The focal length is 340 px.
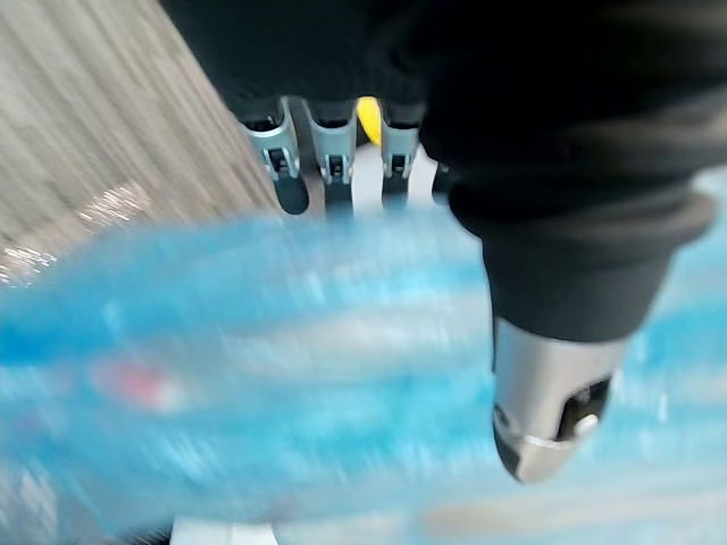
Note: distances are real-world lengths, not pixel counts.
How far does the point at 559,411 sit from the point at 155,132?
3.297 feet

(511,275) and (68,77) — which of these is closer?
(511,275)

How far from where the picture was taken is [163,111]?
2.706ft

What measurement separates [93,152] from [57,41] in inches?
8.97

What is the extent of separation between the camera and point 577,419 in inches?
2.46

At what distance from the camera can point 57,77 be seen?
2.300 feet

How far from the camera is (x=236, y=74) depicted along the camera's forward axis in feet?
0.21

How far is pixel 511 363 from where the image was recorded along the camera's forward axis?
0.205 ft

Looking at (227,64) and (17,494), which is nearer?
(227,64)

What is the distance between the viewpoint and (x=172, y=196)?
2.742 feet

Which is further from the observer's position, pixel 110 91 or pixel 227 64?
pixel 110 91

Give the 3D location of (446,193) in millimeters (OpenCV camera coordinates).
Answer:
(14, -17, 67)

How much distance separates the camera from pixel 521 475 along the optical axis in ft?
0.23

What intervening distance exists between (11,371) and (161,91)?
91.4 cm

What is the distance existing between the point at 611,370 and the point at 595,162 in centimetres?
3.5

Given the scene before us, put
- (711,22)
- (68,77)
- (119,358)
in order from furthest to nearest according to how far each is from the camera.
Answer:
(68,77) > (119,358) > (711,22)

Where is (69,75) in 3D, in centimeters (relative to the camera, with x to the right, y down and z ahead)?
(-64.0, -43.4, 71.4)

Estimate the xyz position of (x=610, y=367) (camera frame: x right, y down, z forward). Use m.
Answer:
(0.038, 0.014, 0.056)

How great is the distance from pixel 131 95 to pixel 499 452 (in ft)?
3.38

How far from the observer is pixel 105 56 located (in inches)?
29.65

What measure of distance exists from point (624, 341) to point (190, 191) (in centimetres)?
97.9

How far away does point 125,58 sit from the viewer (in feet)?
2.55

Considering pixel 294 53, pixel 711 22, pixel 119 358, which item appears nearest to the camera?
pixel 711 22
